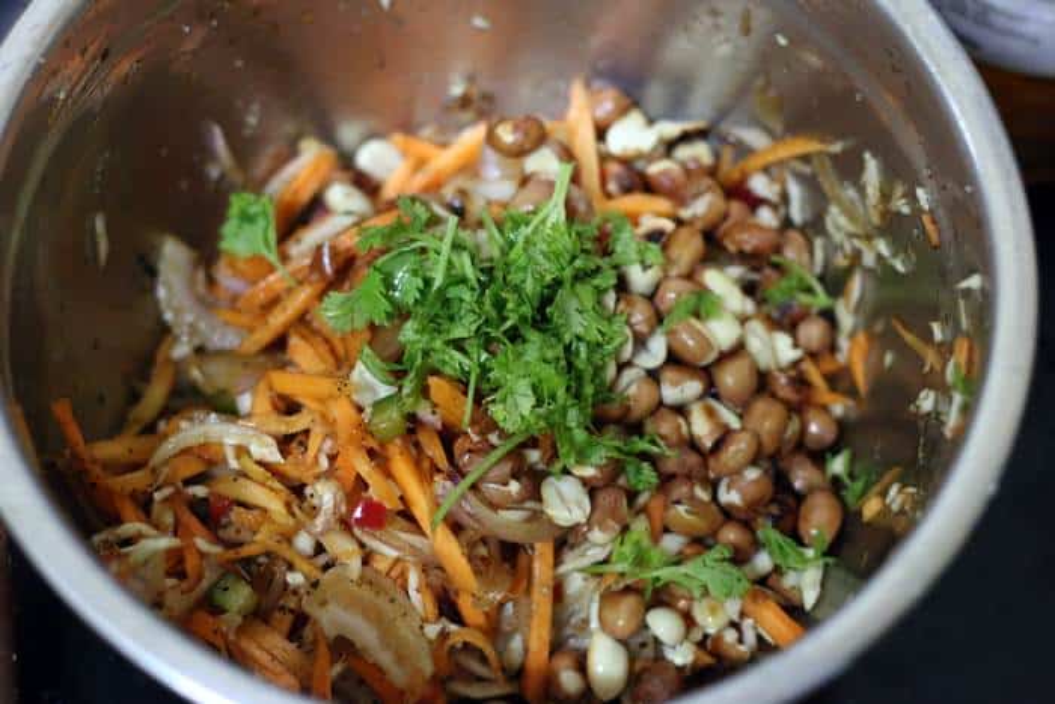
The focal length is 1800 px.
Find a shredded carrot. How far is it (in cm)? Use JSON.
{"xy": [425, 517], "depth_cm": 41.4}
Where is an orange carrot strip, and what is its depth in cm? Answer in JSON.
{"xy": [305, 264], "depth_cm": 46.4}
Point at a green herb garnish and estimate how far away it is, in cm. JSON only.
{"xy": [508, 318], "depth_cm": 41.4}
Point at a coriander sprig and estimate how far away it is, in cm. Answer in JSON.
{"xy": [671, 570], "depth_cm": 42.9}
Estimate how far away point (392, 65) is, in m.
0.489
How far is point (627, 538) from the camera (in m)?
0.431
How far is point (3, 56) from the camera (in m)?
0.389
